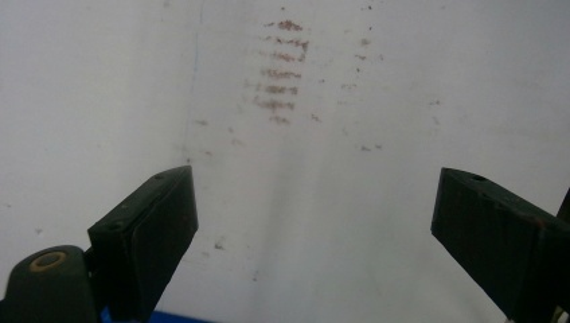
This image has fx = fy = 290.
- point (x=343, y=94) depth (inches): 8
- distance camera to point (x=243, y=265) (inches): 10
- point (x=444, y=163) range from camera (inches): 9
- range to point (x=18, y=194) (inches): 9
- point-to-point distance point (x=18, y=194)–point (x=343, y=94) (inches): 11
- point (x=455, y=74) depth (from camera) (inches): 8
- point (x=135, y=97) distance to camera (inches): 9
